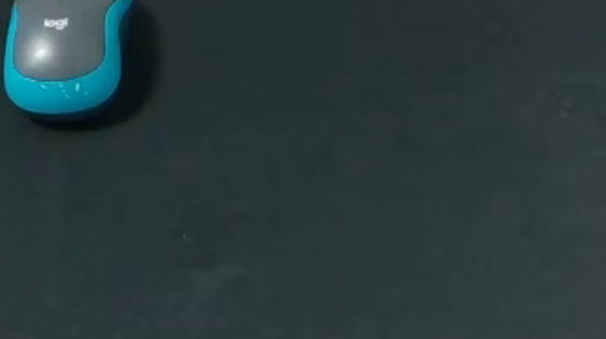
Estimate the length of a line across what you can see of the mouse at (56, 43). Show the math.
Physical size ≈ 5.3 cm
Opposite edges: (9, 36), (121, 54)
Size in pixels = √((121 - 9)² + (54 - 36)²) = 113 px
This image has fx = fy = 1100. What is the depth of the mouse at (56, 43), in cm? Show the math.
Distance from the camera = focal length × physical size / size in pixels = 1100 × 5.3 / 113 = 51.6 cm
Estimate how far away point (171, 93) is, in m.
0.52
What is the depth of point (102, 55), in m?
0.50
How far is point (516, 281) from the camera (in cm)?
42.8
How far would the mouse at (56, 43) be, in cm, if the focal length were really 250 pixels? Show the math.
Distance from the camera = focal length × physical size / size in pixels = 250 × 5.3 / 113 = 11.7 cm
